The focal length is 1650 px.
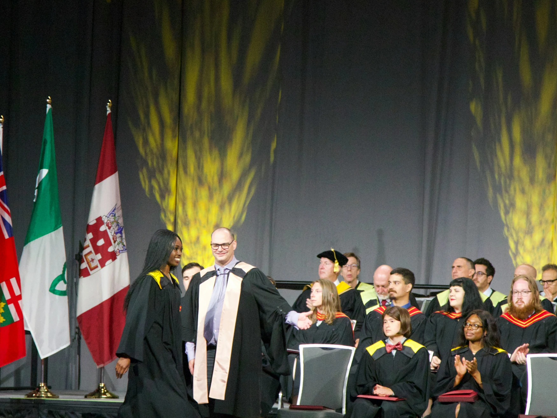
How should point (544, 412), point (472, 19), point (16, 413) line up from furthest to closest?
point (472, 19) > point (16, 413) > point (544, 412)

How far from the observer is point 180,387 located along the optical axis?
33.8 feet

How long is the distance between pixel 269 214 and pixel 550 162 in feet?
10.2

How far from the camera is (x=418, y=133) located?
59.2 ft

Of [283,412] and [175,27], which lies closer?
[283,412]

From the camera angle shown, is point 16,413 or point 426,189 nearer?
point 16,413

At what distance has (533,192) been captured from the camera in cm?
1765

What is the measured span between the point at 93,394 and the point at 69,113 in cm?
419

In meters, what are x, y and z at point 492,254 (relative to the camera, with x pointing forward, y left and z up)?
(17.68, -2.29, -0.48)

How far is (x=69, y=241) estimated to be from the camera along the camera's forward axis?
1748cm

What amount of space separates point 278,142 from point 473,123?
2151 millimetres

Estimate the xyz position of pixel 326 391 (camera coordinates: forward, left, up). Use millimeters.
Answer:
(11657, -342, -1290)

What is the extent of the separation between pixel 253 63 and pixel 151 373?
851 centimetres

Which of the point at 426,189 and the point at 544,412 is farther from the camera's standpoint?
the point at 426,189

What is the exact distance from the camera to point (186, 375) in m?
11.7

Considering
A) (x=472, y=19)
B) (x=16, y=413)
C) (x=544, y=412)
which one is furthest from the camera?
(x=472, y=19)

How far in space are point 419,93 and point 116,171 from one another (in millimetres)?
4189

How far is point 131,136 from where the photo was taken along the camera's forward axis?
1829 cm

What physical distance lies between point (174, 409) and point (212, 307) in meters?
1.13

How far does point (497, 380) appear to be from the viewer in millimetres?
11325

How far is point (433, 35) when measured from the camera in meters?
17.8

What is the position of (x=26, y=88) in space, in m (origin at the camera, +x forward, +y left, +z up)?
(17.91, 2.74, 1.31)

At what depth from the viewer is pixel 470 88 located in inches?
701
